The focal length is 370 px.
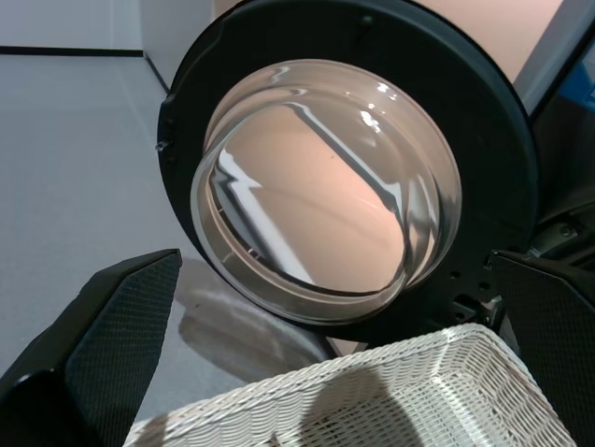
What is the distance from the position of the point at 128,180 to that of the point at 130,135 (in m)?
0.245

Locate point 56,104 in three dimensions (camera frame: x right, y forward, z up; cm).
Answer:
(-81.0, 121.5, 40.1)

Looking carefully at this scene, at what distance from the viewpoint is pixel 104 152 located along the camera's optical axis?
1.089 metres

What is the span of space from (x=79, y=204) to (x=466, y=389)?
0.926 meters

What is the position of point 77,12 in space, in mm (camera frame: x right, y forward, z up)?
(-846, 1390, 810)

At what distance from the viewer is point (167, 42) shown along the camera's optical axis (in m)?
1.294

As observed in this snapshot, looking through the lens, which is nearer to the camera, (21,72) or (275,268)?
(275,268)

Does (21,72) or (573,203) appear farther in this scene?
(21,72)

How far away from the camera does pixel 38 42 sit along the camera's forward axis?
1.400 metres

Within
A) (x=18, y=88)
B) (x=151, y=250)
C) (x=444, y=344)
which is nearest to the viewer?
(x=444, y=344)

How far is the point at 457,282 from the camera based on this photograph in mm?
397

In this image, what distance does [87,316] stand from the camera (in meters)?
0.069

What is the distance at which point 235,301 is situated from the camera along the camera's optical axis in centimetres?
81.0

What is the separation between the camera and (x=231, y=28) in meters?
0.329

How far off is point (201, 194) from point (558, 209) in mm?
359

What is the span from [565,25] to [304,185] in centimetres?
25.0

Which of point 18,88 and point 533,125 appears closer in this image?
point 533,125

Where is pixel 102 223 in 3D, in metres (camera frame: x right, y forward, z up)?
(-0.477, 0.886, -0.001)

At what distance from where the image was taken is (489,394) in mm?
423

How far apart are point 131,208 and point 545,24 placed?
0.915 m

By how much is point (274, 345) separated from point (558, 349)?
0.716 meters

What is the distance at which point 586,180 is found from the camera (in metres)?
0.330

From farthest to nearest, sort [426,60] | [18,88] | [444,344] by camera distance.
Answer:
[18,88], [444,344], [426,60]
